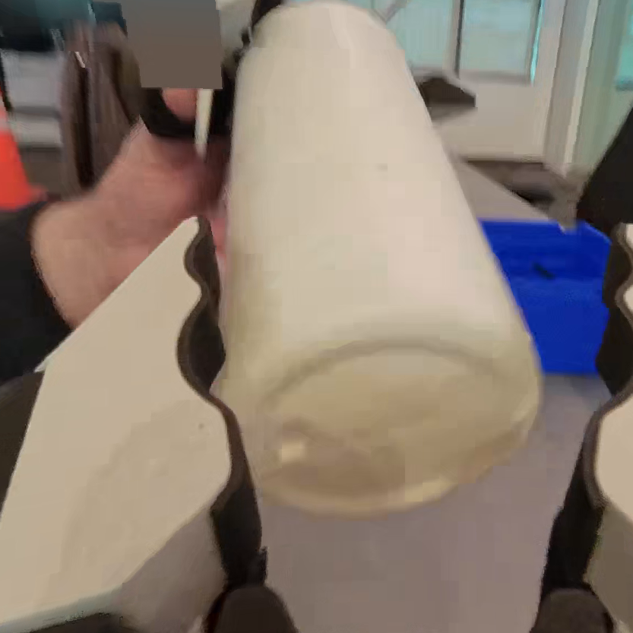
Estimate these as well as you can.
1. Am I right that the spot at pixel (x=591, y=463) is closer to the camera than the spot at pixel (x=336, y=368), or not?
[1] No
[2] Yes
2
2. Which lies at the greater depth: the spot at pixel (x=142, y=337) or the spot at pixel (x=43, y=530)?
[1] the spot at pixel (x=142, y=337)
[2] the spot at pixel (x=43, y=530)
1
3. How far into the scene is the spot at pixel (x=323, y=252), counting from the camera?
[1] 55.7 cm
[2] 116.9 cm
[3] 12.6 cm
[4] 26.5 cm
3
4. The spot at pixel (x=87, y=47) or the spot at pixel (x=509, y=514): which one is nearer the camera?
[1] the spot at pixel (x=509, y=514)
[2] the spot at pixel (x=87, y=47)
1
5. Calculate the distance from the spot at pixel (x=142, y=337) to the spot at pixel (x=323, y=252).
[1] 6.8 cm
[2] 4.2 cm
2
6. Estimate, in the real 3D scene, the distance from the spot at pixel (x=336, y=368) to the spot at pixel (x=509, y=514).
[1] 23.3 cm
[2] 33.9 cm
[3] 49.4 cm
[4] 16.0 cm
2
